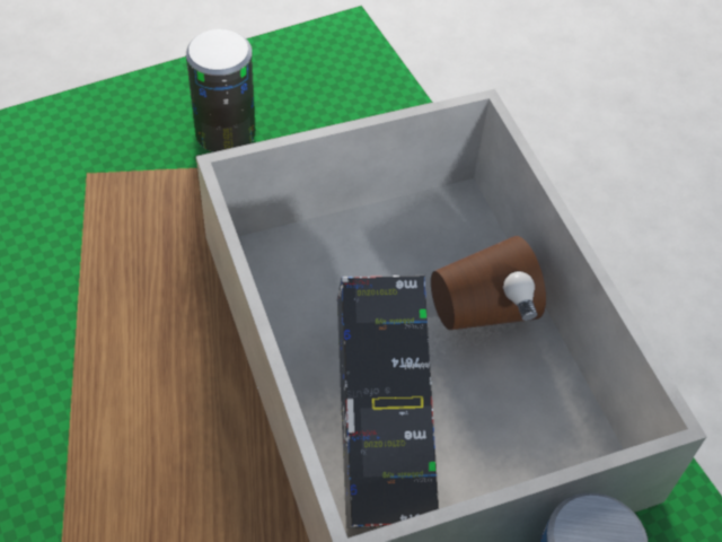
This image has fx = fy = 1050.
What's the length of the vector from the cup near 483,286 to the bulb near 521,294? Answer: 0.040 m
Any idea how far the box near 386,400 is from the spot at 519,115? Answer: 1.355 m
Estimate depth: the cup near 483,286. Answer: 0.944 m
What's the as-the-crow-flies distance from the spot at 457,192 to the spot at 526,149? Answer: 0.135 m
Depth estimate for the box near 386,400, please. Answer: 0.826 m
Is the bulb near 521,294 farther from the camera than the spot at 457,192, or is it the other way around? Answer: the spot at 457,192
